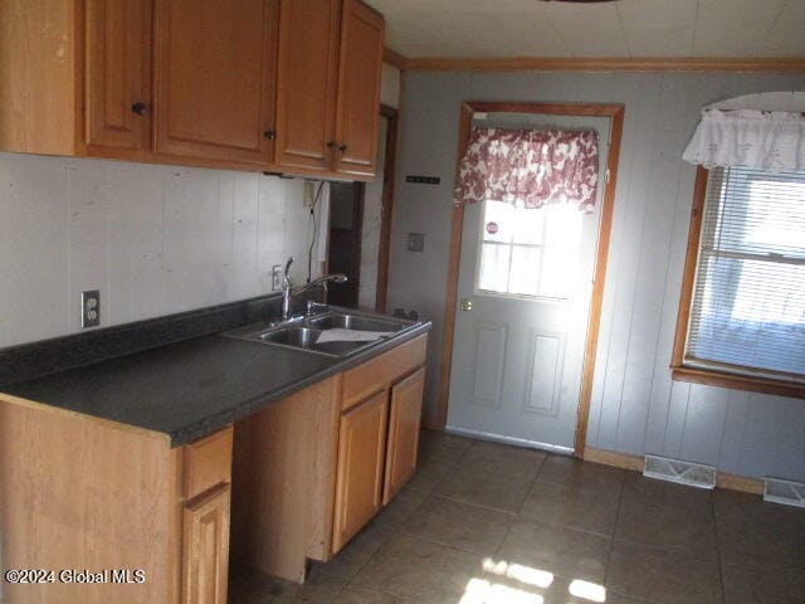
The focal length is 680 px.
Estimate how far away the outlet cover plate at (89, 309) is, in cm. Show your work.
Endpoints: (90, 289), (90, 328)
Real size: about 11.9 cm
Size in the image = 328 - 289 = 39 px
Depth = focal length * real size / size in the image = 680 * 11.9 / 39 = 207.5 cm
